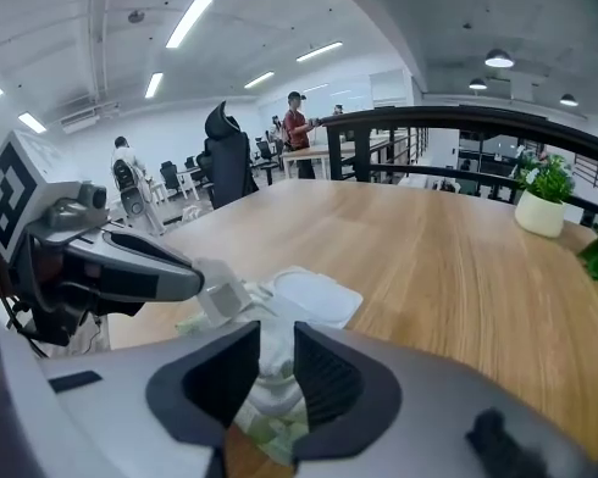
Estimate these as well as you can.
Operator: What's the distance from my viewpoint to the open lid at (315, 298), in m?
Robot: 0.17 meters
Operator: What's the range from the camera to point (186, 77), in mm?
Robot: 3522 millimeters
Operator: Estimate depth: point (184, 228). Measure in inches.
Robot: 21 inches
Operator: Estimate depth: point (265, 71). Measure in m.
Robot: 4.23 meters
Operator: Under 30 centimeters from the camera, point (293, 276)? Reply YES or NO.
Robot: YES
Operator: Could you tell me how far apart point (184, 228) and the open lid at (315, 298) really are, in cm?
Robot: 53 centimeters
